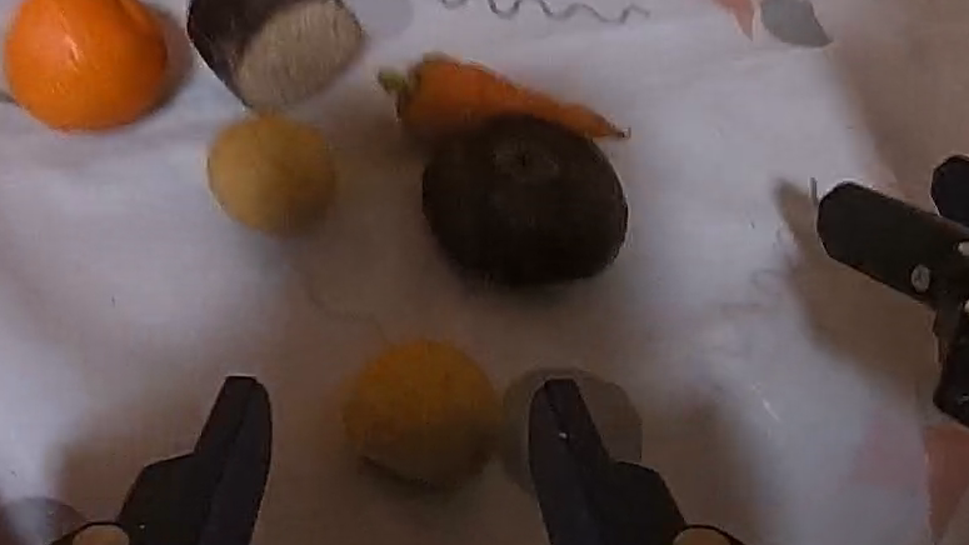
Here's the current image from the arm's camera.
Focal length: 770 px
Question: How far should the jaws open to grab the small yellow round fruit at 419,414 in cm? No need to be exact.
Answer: 3

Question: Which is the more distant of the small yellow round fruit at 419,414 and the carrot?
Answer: carrot

